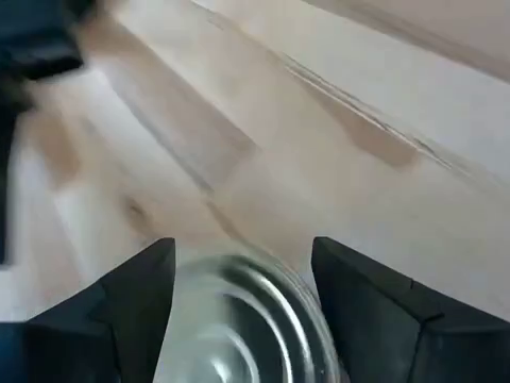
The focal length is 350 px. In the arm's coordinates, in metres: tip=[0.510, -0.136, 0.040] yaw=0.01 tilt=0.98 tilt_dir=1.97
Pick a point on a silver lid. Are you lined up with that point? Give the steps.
Silver lid: pixel (241, 320)
Where the gripper would land if lowered vertically: (298, 290)
Offset right in the picture ≈ -0.027 m
Offset up in the picture ≈ -0.010 m
Picture right, in the arm's axes = (cos(yaw), sin(yaw)) = (cos(0.01), sin(0.01)) = (1.000, 0.010)
Picture up, in the arm's axes = (-sin(yaw), cos(yaw)) = (-0.010, 1.000)
Move = offset right × picture right + offset up × picture up = -0.027 × (1.000, 0.010) + (-0.010) × (-0.010, 1.000) = (-0.027, -0.010) m
Target = tip + move = (0.510, -0.136) + (-0.027, -0.010) = (0.483, -0.146) m
Length of the move = √((-0.027)² + (-0.010)²) = 0.029 m
Lined up (within 0.02 m)? 0.029 ≥ 0.02, so no
